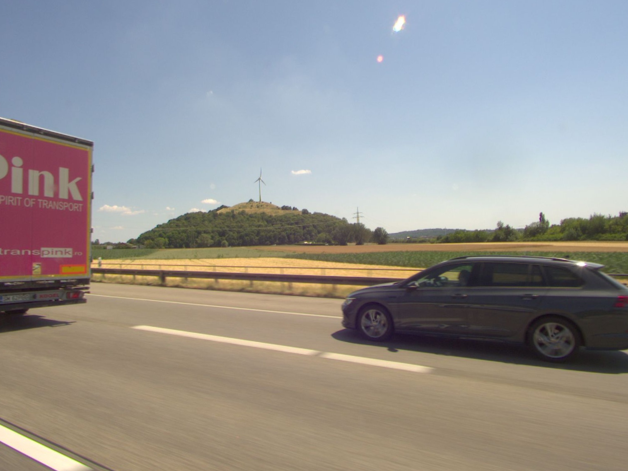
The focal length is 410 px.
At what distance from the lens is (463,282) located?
6.53 meters

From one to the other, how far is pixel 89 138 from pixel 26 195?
1652 mm

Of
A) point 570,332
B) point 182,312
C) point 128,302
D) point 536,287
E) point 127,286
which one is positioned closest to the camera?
point 570,332

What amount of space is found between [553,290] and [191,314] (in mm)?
7944

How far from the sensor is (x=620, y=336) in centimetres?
547

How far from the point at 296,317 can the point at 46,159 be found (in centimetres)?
606

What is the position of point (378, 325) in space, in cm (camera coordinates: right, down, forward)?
(138, 187, 876)

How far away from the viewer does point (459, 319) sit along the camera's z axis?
6359 millimetres

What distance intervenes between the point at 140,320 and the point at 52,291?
1892mm

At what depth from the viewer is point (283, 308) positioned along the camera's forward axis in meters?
11.5

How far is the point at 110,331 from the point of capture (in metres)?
7.98

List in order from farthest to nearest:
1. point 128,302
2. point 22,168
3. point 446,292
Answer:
point 128,302 > point 22,168 > point 446,292

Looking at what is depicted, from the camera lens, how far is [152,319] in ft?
30.7

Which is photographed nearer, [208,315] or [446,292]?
[446,292]

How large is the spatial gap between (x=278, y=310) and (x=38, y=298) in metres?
5.52

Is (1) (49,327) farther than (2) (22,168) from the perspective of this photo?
Yes

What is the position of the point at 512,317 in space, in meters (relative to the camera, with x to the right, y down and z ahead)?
(2.88, 1.15, 5.96)

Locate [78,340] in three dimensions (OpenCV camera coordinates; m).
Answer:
(-4.13, 1.77, 6.97)

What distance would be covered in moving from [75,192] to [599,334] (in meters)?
9.20

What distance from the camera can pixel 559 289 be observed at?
19.2 ft

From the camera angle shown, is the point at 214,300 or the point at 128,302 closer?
the point at 128,302

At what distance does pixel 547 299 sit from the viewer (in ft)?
19.0

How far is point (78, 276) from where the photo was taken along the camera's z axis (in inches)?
313
